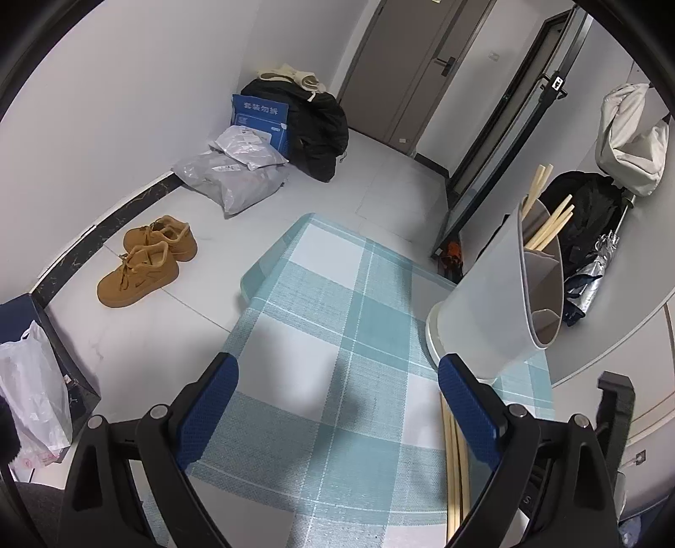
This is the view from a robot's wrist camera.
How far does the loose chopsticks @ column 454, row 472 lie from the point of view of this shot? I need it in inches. 6.8
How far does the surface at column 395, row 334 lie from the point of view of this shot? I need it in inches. 10.2
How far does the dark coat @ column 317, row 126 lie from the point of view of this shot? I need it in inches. 40.3
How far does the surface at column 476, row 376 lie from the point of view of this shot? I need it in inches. 8.7
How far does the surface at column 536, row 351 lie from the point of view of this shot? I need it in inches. 6.7
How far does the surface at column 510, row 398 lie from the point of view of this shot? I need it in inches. 10.0
